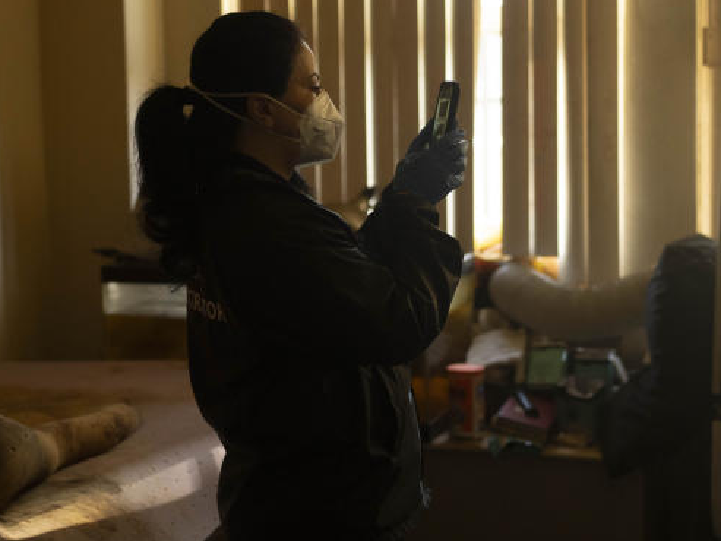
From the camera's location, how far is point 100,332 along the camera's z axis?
359cm

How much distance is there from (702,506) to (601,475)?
0.23 m

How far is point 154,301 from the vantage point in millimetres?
3318

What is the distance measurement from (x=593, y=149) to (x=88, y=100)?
4.69 ft

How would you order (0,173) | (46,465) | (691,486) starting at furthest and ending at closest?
(0,173), (691,486), (46,465)

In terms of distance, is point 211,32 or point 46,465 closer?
point 211,32

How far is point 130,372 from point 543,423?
989 mm

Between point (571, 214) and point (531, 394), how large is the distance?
0.52m

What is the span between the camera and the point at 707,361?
268 cm

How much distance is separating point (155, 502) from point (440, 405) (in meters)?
1.15

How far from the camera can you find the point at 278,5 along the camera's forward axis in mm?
3475

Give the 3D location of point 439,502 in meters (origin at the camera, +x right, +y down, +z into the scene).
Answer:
(0.19, 0.55, 2.97)

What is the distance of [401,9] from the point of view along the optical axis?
3339 millimetres

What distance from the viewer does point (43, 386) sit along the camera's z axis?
9.08 ft

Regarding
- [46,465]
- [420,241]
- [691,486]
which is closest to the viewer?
[420,241]

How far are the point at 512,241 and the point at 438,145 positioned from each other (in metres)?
1.55

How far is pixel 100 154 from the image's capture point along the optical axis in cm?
353

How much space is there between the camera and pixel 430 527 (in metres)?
2.99

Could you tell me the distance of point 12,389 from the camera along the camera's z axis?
2.74 meters

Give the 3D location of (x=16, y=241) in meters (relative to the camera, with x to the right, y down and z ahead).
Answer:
(-0.98, -0.08, 3.49)

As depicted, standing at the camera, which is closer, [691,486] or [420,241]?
[420,241]

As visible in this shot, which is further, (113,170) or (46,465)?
(113,170)

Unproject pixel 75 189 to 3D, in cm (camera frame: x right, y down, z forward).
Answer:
(-84, -24, 358)
